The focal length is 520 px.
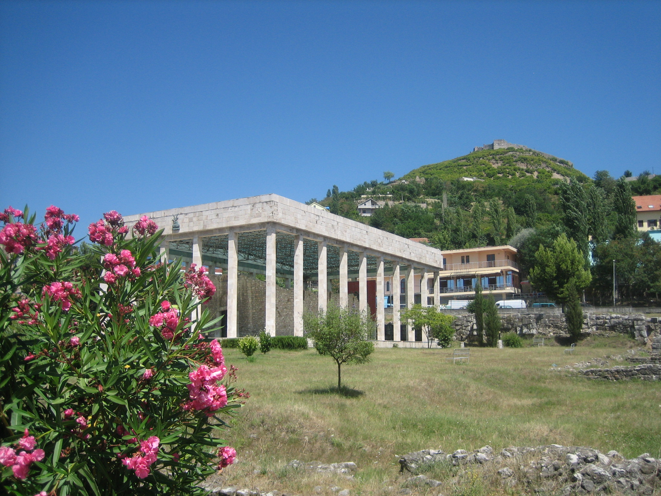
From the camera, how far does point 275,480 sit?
28.3ft

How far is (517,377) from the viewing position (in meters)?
20.8

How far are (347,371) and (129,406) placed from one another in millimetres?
16426

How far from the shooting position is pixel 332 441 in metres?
11.6

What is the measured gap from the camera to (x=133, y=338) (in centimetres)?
436

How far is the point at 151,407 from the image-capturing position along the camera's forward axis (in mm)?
4297

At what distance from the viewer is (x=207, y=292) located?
492 centimetres

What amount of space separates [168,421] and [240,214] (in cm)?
2767

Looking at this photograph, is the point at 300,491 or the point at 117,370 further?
the point at 300,491

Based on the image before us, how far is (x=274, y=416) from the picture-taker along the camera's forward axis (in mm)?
12258

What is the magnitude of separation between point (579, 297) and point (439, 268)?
1263cm

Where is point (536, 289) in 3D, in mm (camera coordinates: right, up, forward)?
(23800, -4753, 59812)

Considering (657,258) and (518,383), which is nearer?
(518,383)

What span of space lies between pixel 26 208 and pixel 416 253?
1685 inches

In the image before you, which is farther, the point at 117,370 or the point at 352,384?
the point at 352,384

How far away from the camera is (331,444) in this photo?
455 inches

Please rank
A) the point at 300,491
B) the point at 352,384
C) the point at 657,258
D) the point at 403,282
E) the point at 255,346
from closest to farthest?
the point at 300,491, the point at 352,384, the point at 255,346, the point at 657,258, the point at 403,282

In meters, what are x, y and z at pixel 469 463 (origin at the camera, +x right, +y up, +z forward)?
(2.31, -3.59, 8.61)

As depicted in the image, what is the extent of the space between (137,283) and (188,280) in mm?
611

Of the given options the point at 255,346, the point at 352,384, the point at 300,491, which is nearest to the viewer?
the point at 300,491

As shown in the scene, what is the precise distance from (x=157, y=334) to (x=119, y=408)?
0.69 metres

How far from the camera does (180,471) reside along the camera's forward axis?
14.6 ft

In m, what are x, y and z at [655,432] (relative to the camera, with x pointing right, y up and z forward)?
(7.37, -4.18, 11.77)
